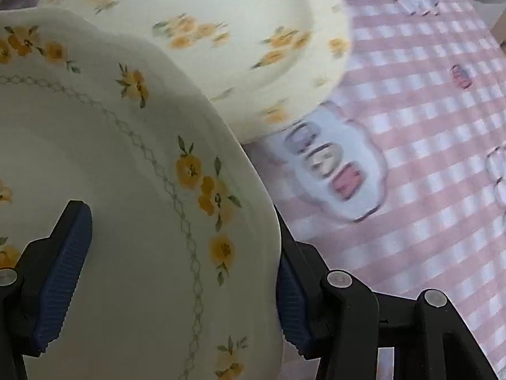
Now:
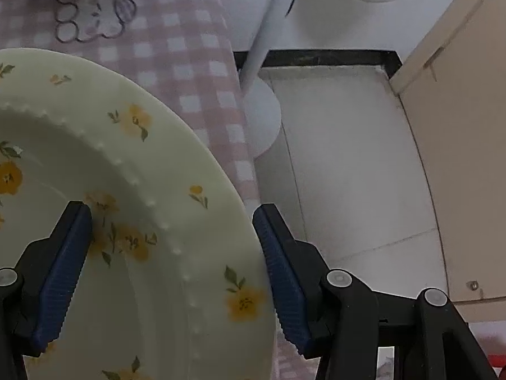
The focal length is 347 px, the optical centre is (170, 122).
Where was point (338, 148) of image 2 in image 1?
hidden
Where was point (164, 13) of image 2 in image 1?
[448, 2]
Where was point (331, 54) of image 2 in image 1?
hidden
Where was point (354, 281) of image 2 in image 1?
on the gripper
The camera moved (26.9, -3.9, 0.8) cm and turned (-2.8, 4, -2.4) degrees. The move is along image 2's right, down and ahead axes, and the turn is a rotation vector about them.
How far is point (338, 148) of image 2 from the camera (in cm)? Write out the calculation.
In image 1: hidden, so can't triangulate
Depth ≈ 98.8 cm
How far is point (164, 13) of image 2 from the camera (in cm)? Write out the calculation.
In image 1: (448, 2)
Lens distortion: too large to triangulate
Depth ≈ 25.1 cm
